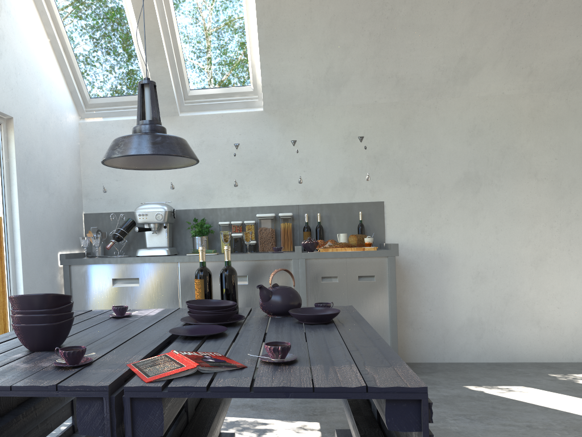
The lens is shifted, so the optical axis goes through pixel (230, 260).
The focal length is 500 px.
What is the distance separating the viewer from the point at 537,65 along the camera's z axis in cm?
413

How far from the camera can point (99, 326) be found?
228 centimetres

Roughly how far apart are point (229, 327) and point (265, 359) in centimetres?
62

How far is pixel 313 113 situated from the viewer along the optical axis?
4.55 m

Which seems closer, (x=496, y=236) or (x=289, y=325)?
(x=289, y=325)

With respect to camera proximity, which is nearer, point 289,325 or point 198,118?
point 289,325

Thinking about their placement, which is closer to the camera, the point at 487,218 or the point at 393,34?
the point at 393,34

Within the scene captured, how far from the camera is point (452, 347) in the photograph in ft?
14.7

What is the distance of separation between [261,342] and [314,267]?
92.8 inches

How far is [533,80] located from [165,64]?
3.14 metres

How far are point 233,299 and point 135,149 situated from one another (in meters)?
0.90

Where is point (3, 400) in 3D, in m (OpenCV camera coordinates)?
(-0.97, 0.60, 2.13)

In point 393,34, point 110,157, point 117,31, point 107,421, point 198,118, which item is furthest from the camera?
point 198,118

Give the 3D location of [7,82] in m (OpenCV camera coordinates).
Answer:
(-1.60, -1.30, 3.62)

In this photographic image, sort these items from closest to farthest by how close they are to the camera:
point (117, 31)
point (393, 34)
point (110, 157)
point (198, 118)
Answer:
point (110, 157) → point (393, 34) → point (117, 31) → point (198, 118)

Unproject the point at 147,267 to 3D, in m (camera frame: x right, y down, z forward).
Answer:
(-0.70, 0.06, 4.25)

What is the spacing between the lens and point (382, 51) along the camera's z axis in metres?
4.12

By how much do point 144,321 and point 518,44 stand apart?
380 cm

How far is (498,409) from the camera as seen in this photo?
129 inches

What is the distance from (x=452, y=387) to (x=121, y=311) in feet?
8.72

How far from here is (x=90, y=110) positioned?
484 cm

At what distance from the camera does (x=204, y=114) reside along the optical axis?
4676 mm

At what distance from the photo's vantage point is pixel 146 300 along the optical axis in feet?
14.0
